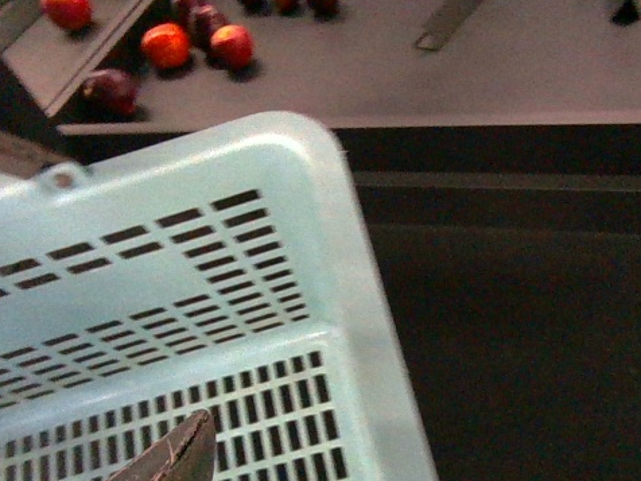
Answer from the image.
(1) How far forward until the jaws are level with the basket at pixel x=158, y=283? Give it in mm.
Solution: 200 mm
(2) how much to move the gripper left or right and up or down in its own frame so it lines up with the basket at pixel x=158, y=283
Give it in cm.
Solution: left 14.3 cm and down 7.0 cm
